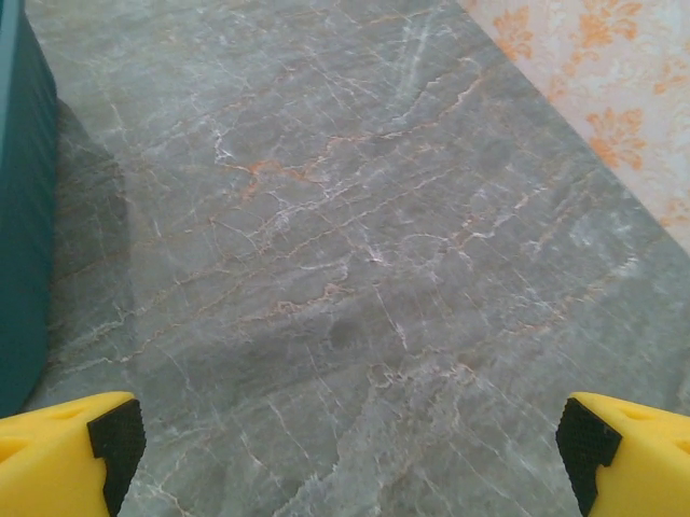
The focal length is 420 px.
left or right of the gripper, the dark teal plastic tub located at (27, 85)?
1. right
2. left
2
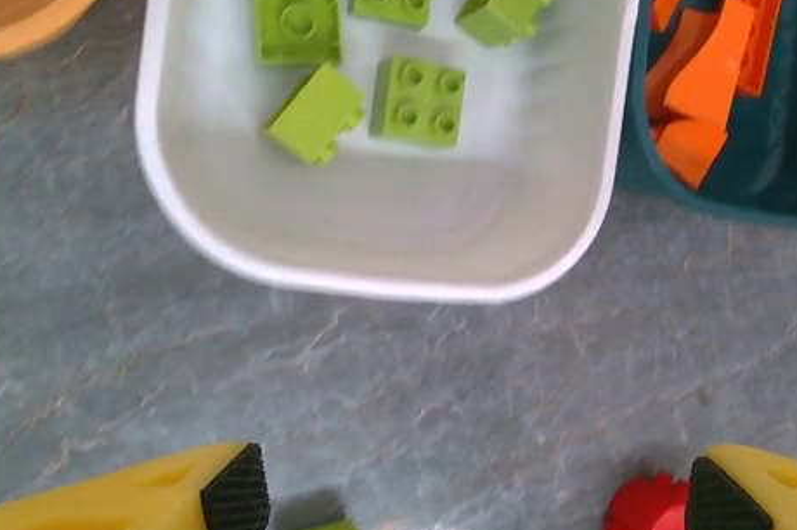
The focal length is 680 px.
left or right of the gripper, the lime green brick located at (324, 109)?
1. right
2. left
2
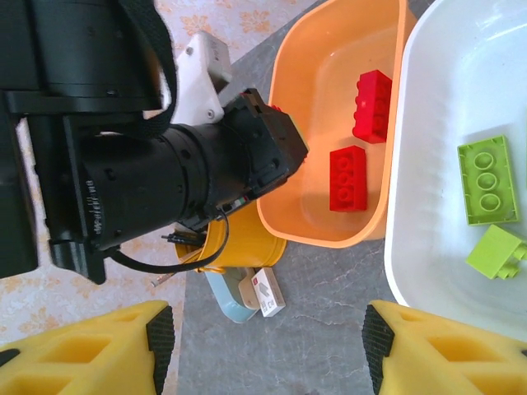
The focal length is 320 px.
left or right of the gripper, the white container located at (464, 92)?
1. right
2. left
1
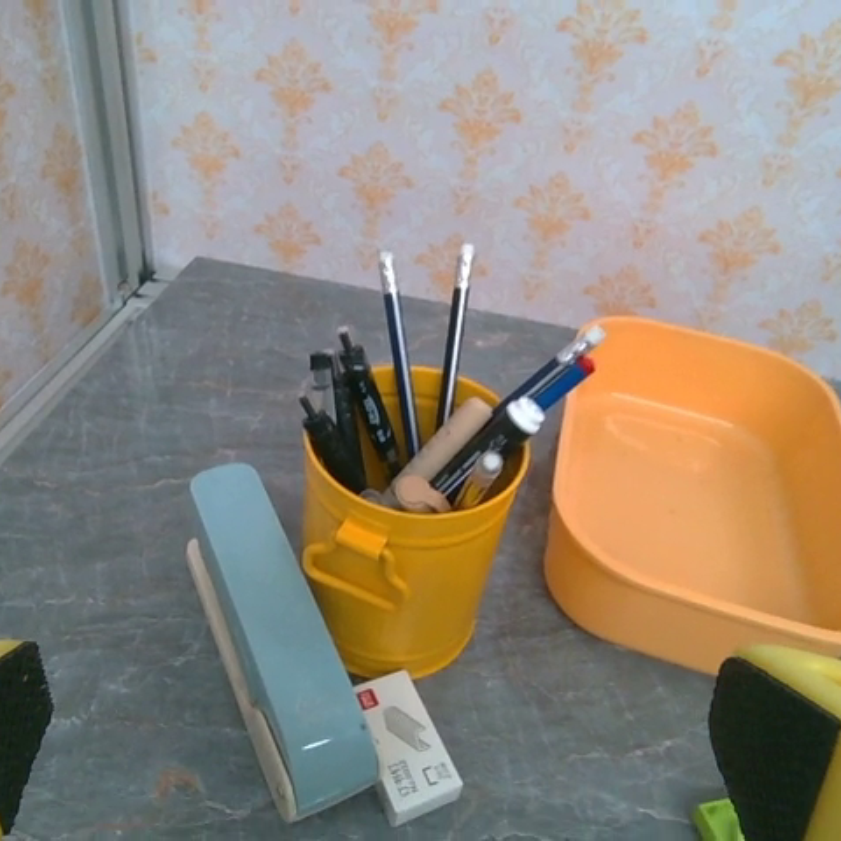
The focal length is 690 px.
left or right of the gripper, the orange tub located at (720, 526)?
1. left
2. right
2
